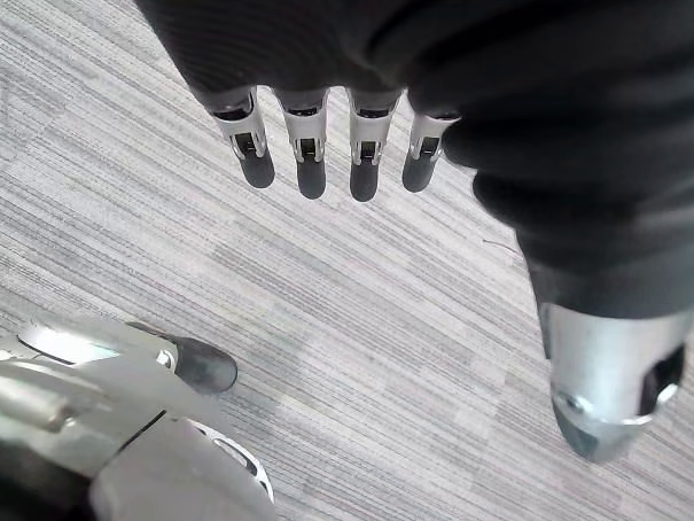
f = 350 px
**Question:** hey which is further back, the spot at (654, 271) or the spot at (263, 446)
**Answer:** Farther: the spot at (263, 446)

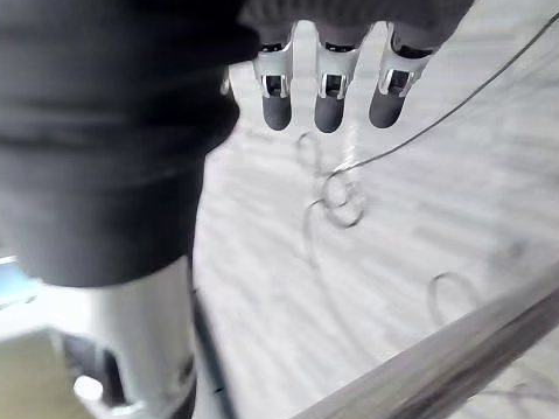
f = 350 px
**Question:** hey which is further back, the spot at (469, 153) or the spot at (533, 106)
**Answer:** Farther: the spot at (469, 153)

